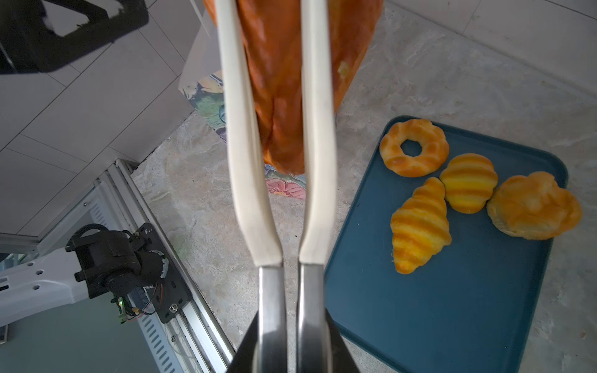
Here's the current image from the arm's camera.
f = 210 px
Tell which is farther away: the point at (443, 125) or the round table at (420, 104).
There isn't a round table in this view.
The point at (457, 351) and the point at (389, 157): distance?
It's about 28.6cm.
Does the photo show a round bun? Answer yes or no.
Yes
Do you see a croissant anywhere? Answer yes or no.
Yes
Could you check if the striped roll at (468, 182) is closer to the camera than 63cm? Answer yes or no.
Yes
